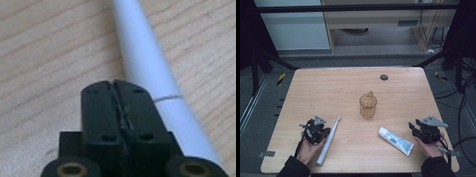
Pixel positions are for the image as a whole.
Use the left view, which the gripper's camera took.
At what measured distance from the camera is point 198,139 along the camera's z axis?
94 millimetres

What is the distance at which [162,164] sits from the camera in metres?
0.077

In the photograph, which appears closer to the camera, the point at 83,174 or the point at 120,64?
the point at 83,174

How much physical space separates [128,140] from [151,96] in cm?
1.8

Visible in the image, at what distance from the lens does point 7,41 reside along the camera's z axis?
12.8cm

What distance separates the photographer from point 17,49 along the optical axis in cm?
12.7

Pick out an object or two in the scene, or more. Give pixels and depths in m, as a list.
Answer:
- white plastic toothbrush (140,49): 0.105 m

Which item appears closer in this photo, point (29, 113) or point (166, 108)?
point (166, 108)

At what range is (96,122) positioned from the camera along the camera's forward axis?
82 millimetres

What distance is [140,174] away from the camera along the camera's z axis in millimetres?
77

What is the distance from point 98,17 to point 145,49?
39 mm

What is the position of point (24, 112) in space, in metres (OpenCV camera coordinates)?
(-0.031, 0.008, 0.119)

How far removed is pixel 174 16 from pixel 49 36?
0.158 feet

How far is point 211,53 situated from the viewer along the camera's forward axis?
139 mm

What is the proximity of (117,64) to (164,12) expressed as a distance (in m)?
0.030

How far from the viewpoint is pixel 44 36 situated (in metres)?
0.131

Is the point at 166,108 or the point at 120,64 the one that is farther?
the point at 120,64

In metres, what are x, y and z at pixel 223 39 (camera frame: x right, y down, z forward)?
(0.039, -0.018, 0.142)
